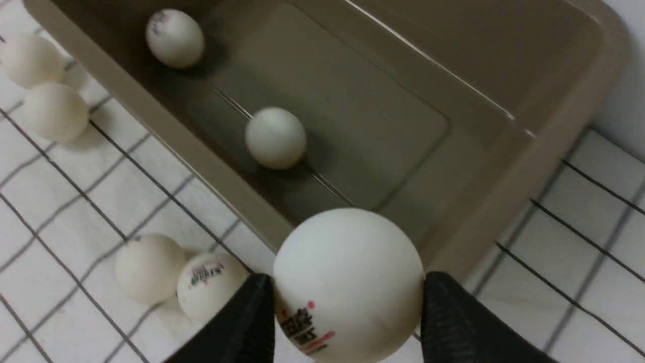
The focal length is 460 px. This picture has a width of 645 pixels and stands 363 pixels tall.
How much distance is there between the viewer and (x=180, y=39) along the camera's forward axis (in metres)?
0.330

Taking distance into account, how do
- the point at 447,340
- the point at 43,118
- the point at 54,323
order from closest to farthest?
the point at 447,340 → the point at 54,323 → the point at 43,118

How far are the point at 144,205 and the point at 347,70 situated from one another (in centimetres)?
17.8

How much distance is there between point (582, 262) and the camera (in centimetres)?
29.5

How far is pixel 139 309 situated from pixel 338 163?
16.0 centimetres

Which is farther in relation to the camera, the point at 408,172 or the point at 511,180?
the point at 408,172

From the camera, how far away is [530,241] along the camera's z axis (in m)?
0.301

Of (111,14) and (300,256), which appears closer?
(300,256)

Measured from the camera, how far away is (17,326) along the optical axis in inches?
11.23

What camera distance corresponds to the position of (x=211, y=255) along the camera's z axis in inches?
10.77

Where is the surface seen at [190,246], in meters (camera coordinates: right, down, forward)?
(-0.094, 0.038, 0.304)

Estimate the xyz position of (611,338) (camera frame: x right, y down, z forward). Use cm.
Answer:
(16.7, 8.9, 27.5)

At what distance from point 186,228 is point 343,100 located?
0.475 feet

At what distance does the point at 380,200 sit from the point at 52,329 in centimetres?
22.2

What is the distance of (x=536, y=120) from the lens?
30.7cm

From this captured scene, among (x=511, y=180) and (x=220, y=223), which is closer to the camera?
(x=511, y=180)

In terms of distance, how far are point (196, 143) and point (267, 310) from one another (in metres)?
0.144

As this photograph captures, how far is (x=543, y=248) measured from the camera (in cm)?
29.9

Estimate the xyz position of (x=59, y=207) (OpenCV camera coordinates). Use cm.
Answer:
(-18.8, 1.2, 31.7)

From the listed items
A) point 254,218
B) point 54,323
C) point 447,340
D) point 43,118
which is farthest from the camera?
point 43,118

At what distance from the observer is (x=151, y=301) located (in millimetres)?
274

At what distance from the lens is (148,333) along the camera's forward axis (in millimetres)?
281

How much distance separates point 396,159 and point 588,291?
0.481 feet
